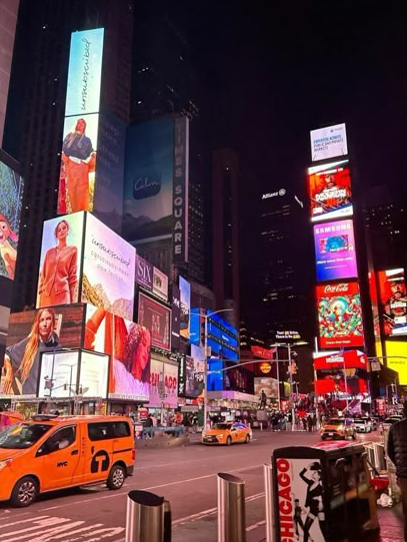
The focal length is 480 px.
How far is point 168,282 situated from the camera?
76.8 metres

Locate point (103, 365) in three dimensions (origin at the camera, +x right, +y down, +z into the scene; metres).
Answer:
(-10.47, 9.96, 49.95)

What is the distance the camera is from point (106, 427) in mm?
13345

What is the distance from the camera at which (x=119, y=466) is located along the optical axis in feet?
43.7

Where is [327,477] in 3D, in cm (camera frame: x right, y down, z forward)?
(149, 250, 563)

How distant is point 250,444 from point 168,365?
42600 millimetres

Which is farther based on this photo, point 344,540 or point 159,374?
point 159,374

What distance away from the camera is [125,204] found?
72792 mm

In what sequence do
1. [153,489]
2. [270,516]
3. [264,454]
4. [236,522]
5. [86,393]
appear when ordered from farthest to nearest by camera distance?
[86,393] > [264,454] > [153,489] > [270,516] > [236,522]

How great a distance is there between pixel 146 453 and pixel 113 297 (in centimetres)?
3108

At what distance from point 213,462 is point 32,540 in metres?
13.1

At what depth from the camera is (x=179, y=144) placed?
70300 mm

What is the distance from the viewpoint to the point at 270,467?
263 inches

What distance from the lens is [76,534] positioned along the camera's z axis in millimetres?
7906

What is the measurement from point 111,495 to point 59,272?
42.3m

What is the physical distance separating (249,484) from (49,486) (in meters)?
5.51

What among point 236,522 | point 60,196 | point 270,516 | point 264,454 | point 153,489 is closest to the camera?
point 236,522

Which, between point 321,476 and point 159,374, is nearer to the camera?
point 321,476

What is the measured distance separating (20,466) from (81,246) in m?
41.7

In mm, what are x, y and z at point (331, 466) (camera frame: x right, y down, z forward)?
(1590, 2436, 5809)

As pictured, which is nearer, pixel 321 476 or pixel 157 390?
pixel 321 476

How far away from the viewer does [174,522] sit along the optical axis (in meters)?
8.71

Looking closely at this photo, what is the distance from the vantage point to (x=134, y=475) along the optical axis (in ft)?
52.1
